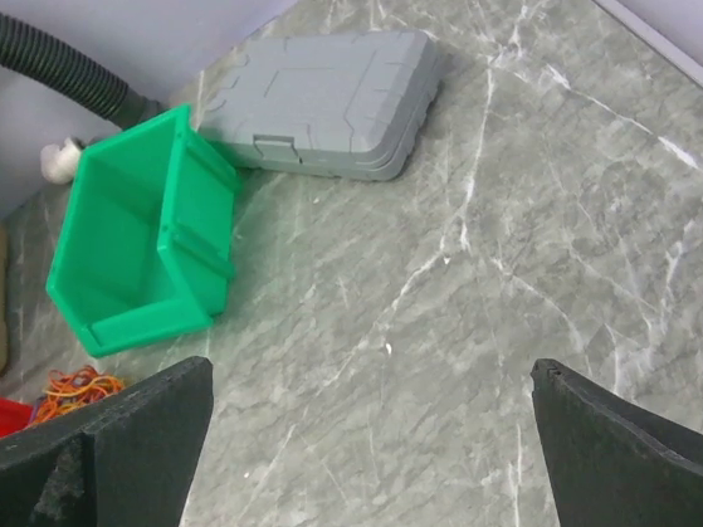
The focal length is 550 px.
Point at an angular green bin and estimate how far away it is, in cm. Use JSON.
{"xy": [141, 269], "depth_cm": 49.7}
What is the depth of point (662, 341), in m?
0.298
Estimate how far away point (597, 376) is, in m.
0.304
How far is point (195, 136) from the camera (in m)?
0.436
